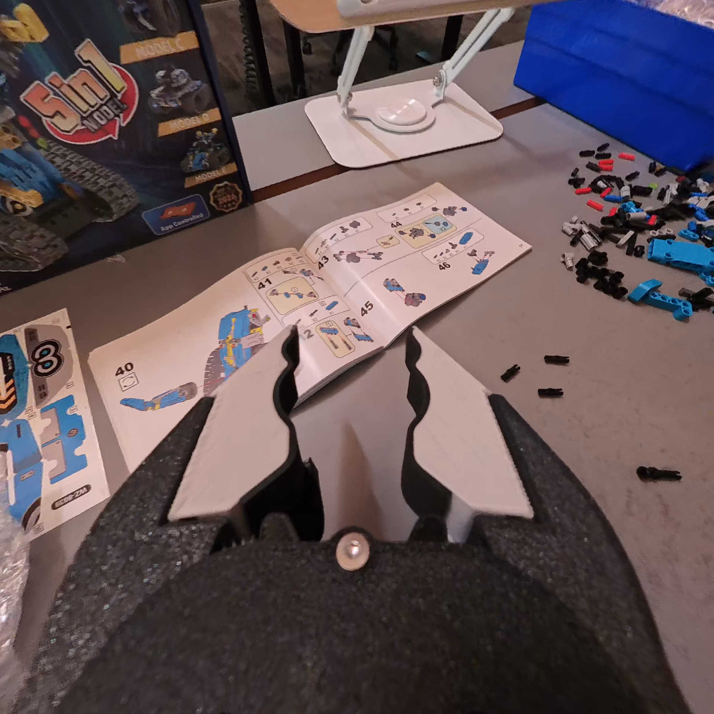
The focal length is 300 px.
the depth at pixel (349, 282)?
around 250mm
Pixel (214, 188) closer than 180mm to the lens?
no
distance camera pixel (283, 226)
around 298mm
